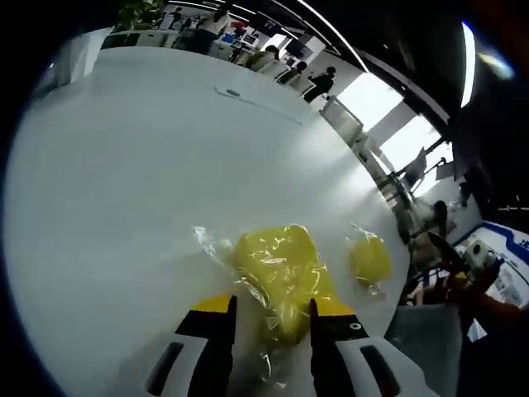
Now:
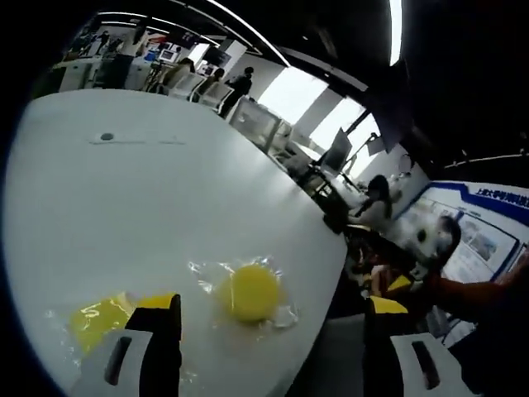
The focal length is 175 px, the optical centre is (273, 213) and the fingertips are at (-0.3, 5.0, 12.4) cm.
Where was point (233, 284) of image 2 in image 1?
[369, 246]
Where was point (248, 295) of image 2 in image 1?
[377, 258]
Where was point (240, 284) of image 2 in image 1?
[373, 247]
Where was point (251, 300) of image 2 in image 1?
[379, 263]
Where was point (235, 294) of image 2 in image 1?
[372, 253]
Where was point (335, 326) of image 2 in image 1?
[404, 310]
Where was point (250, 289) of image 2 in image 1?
[378, 255]
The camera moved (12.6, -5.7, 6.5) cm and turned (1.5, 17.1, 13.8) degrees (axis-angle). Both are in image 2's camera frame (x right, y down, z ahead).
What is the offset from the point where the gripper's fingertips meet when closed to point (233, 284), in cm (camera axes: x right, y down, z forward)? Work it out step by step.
Same point in image 1: (369, 246)
Lens distortion: too large to triangulate
Depth ≈ 19.4 cm
Right of the camera ≈ -4.7 cm
Down from the camera ≈ 8.5 cm
Offset = (right, down, depth) - fingertips = (-4.7, 8.5, 19.4) - (-0.3, 5.0, 12.4) = (-4.4, 3.5, 7.0) cm
If I closed now, would that point be between the fingertips? no
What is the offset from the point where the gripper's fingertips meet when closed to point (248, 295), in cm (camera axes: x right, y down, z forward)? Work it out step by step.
Same point in image 1: (377, 258)
Lens distortion: too large to triangulate
Depth ≈ 19.5 cm
Right of the camera ≈ -3.0 cm
Down from the camera ≈ 9.9 cm
Offset = (right, down, depth) - fingertips = (-3.0, 9.9, 19.5) - (-0.3, 5.0, 12.4) = (-2.7, 4.9, 7.1) cm
If I closed now, would that point be between the fingertips? no
